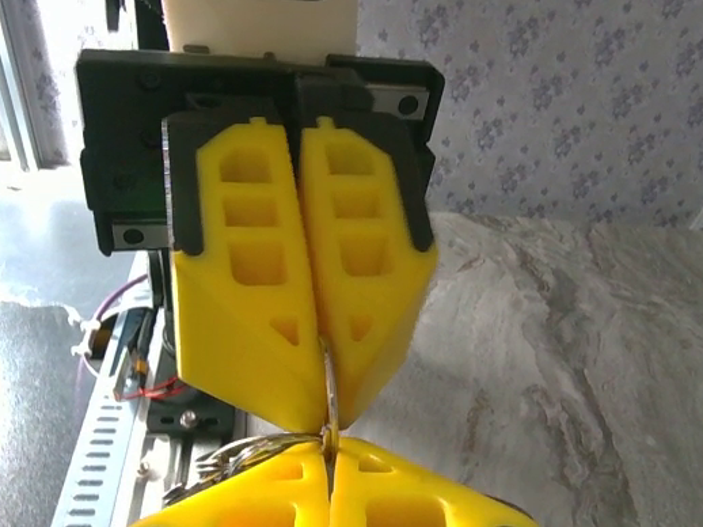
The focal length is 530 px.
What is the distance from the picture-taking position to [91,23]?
1.957 ft

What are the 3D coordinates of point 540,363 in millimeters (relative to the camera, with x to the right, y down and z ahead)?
(191, 101, 545)

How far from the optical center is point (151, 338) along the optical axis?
49.2cm

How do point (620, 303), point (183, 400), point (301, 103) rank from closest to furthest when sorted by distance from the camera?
point (301, 103) < point (183, 400) < point (620, 303)

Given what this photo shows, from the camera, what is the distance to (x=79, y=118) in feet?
2.17

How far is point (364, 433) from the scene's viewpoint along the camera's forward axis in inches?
17.59

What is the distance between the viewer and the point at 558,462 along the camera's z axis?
1.496ft

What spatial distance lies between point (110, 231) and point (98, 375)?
0.35 m

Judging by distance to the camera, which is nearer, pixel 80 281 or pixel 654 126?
pixel 80 281

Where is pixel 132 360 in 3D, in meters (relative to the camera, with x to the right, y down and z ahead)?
(-0.196, 0.087, 0.462)

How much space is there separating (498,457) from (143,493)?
0.939ft

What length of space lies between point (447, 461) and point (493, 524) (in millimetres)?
401

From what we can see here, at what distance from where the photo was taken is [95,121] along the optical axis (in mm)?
128

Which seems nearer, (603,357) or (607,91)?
(603,357)

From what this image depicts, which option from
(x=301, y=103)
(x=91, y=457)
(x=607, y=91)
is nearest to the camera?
(x=301, y=103)

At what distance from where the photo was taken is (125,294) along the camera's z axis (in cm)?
52.4

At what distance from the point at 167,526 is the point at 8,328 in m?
0.50

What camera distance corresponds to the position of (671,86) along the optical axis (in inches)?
28.71

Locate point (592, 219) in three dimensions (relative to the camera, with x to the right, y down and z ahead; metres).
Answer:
(0.380, -0.070, 0.858)

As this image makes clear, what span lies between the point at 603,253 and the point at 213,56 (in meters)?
0.70

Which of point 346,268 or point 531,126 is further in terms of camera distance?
point 531,126

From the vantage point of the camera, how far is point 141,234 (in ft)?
0.52

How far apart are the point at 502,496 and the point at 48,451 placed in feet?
1.17
